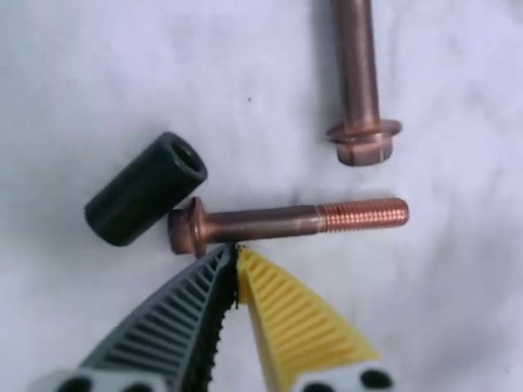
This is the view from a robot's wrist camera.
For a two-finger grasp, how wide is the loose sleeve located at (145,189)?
approximately 1.8 centimetres
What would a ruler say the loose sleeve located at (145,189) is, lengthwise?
approximately 3.8 centimetres
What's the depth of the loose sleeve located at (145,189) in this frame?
approximately 10.6 centimetres
